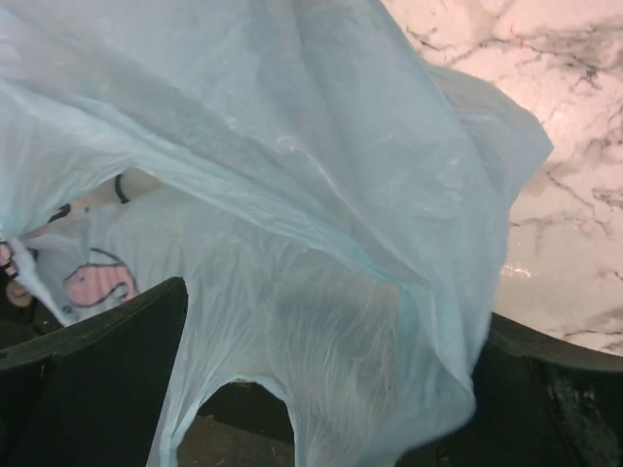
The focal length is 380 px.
In the actual world, point (602,396) is how far from point (125,350)? [inches] Round it.
4 in
How far is point (299,358) from point (346,22)? [inches] Round it.
9 in
Estimate the camera's range to point (247,402). [inches] Round it.
14 in
Distance from point (596,314) to point (247,402)? [inches] Round it.
11 in
I need to know which is nearer the camera, point (602,396) or point (466,421).
Point (602,396)
For this photo, is point (596,314) or point (125,350) closer to the camera?
Point (125,350)
